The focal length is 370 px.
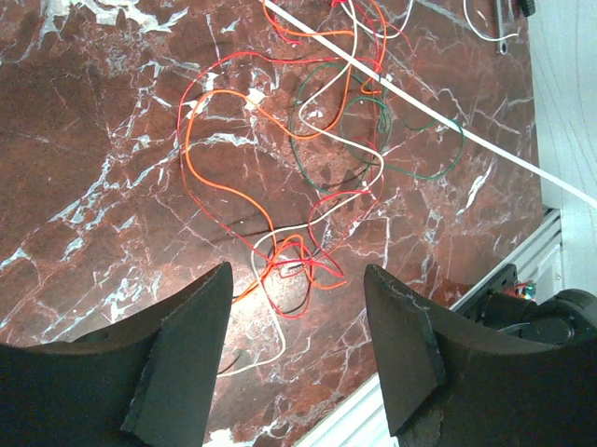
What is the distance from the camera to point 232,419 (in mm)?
315

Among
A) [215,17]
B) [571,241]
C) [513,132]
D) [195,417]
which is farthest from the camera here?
[571,241]

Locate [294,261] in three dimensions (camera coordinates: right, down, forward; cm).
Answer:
(-0.5, 3.4, 33.9)

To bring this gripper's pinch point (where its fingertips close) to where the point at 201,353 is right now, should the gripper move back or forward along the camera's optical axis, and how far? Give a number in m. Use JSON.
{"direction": "back", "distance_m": 0.049}

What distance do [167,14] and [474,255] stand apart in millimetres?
481

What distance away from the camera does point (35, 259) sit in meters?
0.223

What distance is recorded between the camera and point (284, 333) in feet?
1.116

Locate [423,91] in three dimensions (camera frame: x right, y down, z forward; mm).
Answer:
(146, -158, 430)

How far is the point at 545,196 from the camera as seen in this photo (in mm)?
707

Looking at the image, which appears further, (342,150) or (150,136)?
(342,150)

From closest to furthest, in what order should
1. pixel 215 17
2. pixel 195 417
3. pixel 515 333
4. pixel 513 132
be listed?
pixel 195 417 < pixel 215 17 < pixel 515 333 < pixel 513 132

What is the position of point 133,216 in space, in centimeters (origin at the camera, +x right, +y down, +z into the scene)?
(-11.6, -0.6, 25.5)

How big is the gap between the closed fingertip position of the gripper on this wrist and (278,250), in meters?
0.179

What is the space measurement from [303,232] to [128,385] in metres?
0.286

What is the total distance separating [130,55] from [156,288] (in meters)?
0.163

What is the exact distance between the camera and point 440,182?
0.465 m

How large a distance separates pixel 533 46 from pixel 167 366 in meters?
0.722

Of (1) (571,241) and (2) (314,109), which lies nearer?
(2) (314,109)

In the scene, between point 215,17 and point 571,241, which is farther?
point 571,241

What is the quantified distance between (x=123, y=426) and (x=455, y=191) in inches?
19.39

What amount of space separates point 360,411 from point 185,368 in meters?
0.379

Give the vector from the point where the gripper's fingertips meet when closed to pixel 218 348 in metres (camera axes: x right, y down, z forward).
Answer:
(-0.021, 0.024, -0.027)

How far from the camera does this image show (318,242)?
35.5 cm

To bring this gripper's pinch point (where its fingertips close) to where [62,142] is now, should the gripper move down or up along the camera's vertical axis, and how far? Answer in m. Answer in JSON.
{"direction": "up", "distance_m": 0.070}

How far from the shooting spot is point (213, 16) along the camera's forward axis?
27.5cm

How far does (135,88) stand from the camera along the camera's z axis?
0.815 ft

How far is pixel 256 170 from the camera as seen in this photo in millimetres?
309
